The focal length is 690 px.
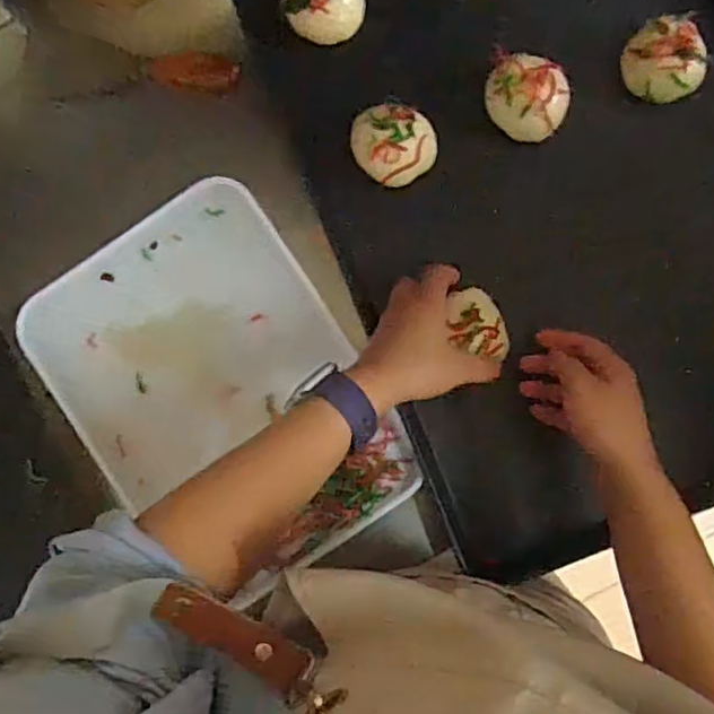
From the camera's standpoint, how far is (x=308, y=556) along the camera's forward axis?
58.3 cm

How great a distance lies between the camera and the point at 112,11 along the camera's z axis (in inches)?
25.70

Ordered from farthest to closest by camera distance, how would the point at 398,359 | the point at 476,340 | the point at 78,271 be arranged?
the point at 78,271 → the point at 476,340 → the point at 398,359

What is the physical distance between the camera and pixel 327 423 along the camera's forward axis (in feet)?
1.38

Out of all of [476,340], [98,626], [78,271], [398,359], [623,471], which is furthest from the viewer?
[78,271]

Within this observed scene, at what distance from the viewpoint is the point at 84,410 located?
60.8cm

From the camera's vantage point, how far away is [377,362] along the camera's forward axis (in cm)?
48.8

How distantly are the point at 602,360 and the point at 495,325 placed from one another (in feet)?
0.30

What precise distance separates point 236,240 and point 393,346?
19.1 centimetres

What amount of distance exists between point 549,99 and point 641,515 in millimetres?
343

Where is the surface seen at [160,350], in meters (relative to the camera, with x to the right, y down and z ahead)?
(-0.172, -0.005, 0.611)

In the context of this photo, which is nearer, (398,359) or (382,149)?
(398,359)

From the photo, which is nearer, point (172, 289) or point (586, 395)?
point (586, 395)

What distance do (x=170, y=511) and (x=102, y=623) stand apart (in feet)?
0.28

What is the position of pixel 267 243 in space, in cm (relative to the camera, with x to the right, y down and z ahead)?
(-7.7, -9.7, 59.6)

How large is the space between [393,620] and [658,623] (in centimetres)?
21.7

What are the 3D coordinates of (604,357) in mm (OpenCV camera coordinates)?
(185, 1, 504)

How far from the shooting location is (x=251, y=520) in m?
0.37

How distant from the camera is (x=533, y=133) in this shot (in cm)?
57.7

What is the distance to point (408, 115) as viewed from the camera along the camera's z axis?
1.887ft

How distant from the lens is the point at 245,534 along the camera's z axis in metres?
0.37

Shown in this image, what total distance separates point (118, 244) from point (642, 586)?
0.50 metres
